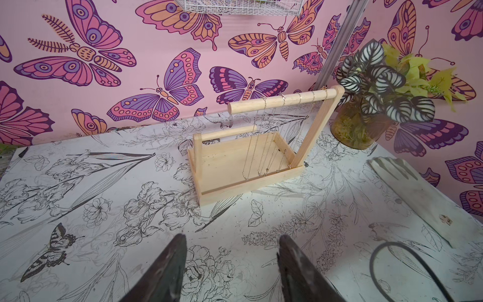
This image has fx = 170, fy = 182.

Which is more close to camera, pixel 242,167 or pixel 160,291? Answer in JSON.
{"value": "pixel 160,291"}
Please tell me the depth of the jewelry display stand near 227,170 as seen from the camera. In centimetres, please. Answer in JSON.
{"value_cm": 47.4}
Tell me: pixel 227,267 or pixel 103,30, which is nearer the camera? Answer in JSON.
{"value": "pixel 227,267"}
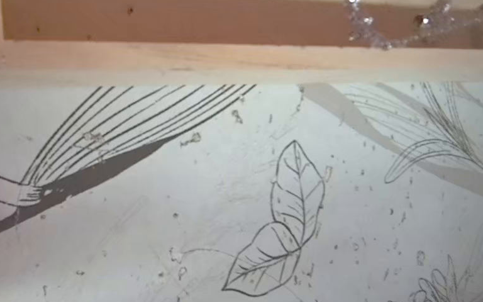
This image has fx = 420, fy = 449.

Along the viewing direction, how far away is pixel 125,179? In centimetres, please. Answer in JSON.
{"value_cm": 14.9}
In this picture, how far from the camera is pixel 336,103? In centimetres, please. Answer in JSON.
{"value_cm": 21.2}
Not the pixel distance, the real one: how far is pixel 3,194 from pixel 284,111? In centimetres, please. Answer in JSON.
{"value_cm": 11.9}
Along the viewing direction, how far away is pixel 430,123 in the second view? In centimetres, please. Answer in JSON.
{"value_cm": 24.9}
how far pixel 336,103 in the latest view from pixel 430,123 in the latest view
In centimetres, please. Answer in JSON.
{"value_cm": 6.1}
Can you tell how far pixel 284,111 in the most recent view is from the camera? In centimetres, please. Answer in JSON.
{"value_cm": 19.4}
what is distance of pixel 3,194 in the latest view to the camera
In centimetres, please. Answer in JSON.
{"value_cm": 12.2}
